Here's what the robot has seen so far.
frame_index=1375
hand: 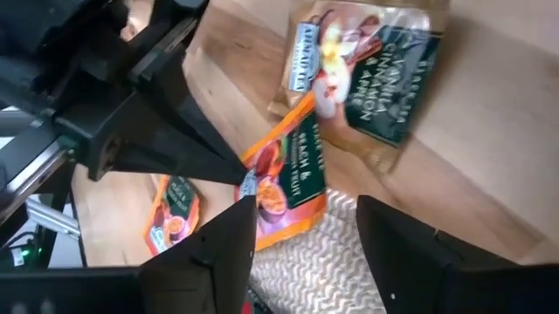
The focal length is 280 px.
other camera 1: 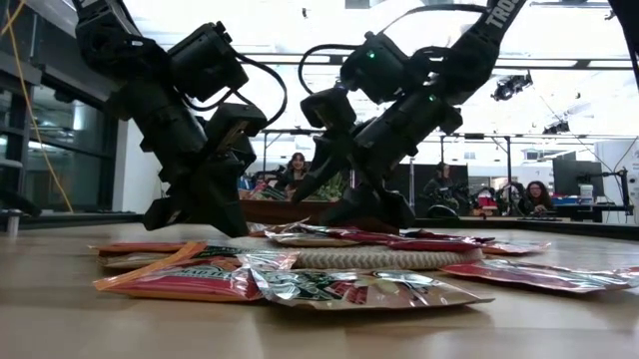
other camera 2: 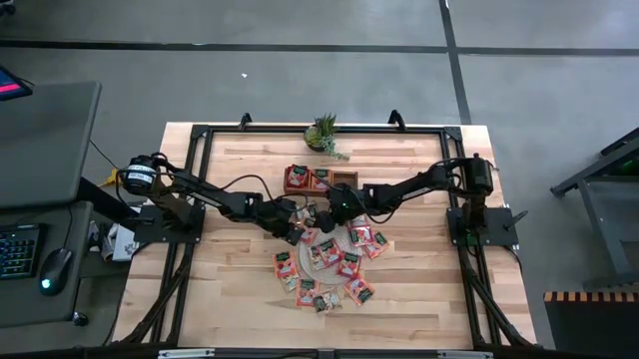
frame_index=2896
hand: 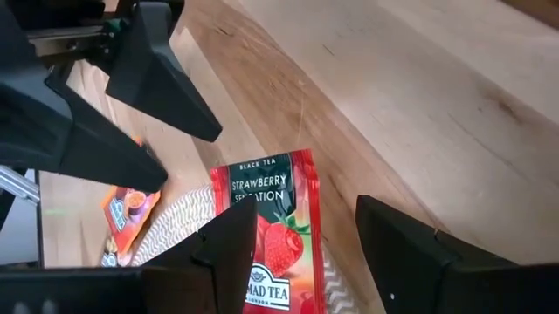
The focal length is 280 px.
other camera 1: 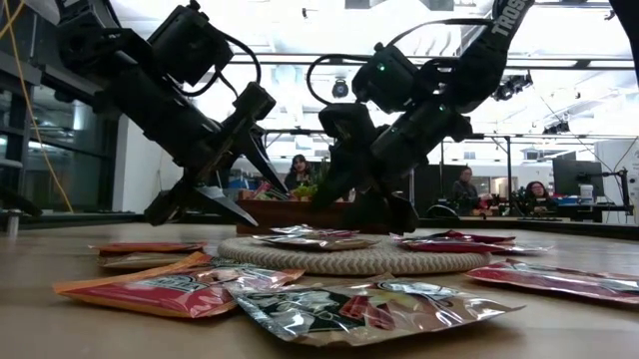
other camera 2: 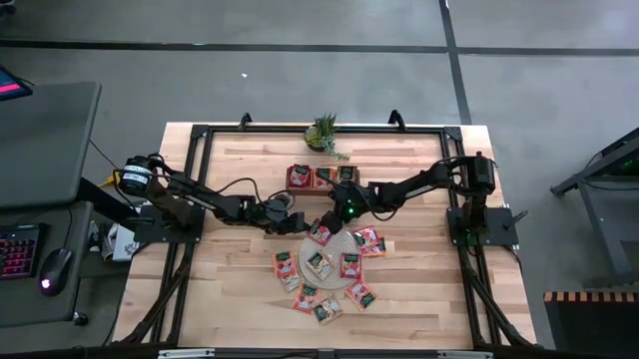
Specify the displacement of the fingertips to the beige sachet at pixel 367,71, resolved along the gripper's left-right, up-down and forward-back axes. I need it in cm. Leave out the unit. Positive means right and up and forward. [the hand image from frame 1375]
+2.5, +4.8, +3.3

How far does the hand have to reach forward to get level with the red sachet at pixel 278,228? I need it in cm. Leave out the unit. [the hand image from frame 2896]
0.5

